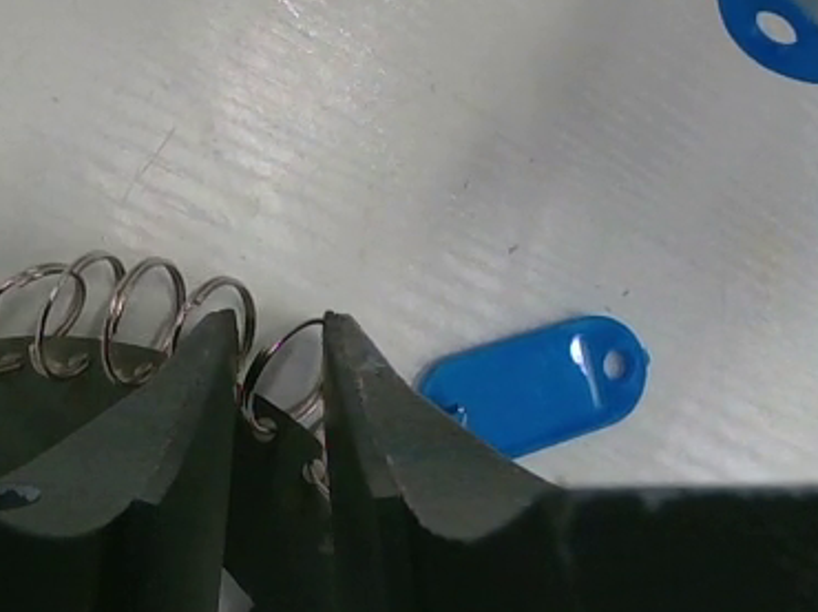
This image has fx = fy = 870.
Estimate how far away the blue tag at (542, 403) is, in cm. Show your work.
Real span: about 2.2 cm
Opposite edges: (521, 333), (555, 443)
Span in the image = sqrt((555 - 521)^2 + (443 - 333)^2) = 115 px
Depth = focal length * real span / span in the image = 870 * 2.2 / 115 = 16.6 cm
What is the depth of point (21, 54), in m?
0.15
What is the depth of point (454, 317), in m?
0.16
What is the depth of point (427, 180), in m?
0.17
